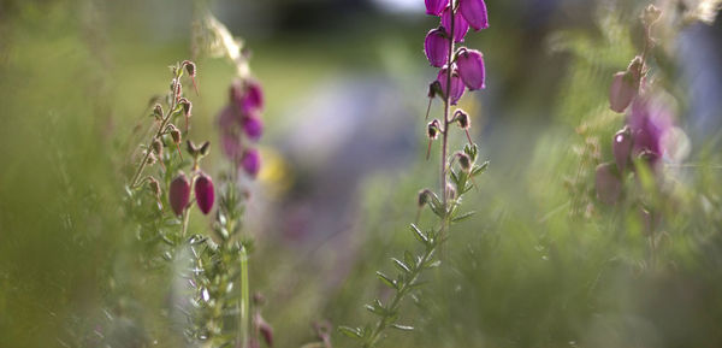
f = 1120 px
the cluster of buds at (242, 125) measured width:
13 millimeters
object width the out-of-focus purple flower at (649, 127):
9 millimeters
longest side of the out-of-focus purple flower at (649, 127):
15 millimeters
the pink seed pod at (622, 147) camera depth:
247 millimeters
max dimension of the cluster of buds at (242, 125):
27 millimeters
